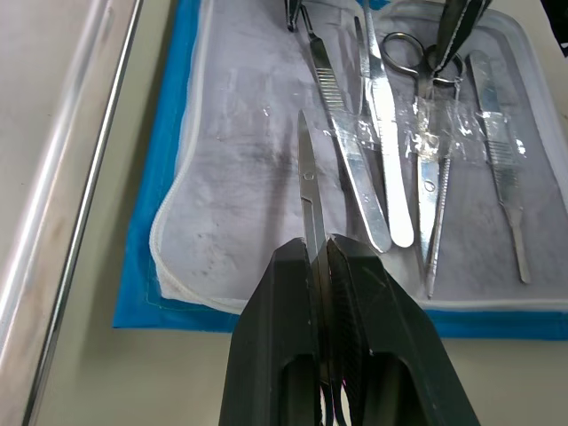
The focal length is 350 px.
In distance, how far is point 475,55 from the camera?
0.183 meters

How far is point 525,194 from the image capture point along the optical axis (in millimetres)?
156

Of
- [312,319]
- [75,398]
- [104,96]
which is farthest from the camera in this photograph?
[104,96]

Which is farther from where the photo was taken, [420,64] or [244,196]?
[420,64]

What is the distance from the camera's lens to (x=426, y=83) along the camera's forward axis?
6.67 inches

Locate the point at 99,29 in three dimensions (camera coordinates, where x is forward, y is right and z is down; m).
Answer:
(0.159, -0.085, -0.083)

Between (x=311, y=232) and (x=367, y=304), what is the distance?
4.3 centimetres

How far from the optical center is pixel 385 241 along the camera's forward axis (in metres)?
0.134

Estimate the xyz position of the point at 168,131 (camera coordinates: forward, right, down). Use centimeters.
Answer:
(13.7, -4.5, -3.1)

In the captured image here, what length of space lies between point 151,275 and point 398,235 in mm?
91

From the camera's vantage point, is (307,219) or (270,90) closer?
(307,219)

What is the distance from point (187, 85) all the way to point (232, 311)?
97 millimetres

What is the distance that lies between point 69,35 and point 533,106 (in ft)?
0.744

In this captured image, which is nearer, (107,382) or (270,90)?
(107,382)

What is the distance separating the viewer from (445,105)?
0.167m

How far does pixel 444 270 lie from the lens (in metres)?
0.137

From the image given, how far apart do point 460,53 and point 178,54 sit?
0.143m

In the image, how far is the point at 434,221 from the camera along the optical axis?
143mm

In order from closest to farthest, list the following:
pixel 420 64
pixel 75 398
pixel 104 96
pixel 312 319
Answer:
pixel 312 319
pixel 75 398
pixel 104 96
pixel 420 64

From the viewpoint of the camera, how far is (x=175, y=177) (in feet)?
0.425

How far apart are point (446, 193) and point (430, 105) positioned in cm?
4.6

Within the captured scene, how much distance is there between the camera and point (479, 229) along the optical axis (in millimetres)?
147

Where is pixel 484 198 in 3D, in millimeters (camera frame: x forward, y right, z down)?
(153, 88, -6)
